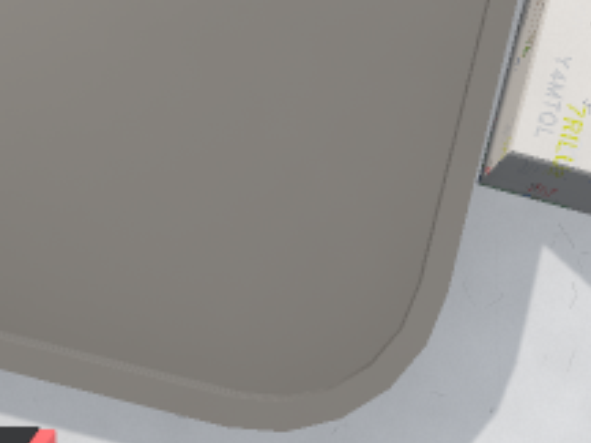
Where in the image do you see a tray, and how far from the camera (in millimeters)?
(72,6), 281 millimeters

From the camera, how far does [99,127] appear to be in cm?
27.8

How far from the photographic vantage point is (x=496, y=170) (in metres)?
0.241

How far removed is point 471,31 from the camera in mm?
273

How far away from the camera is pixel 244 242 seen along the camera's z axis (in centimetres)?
27.2
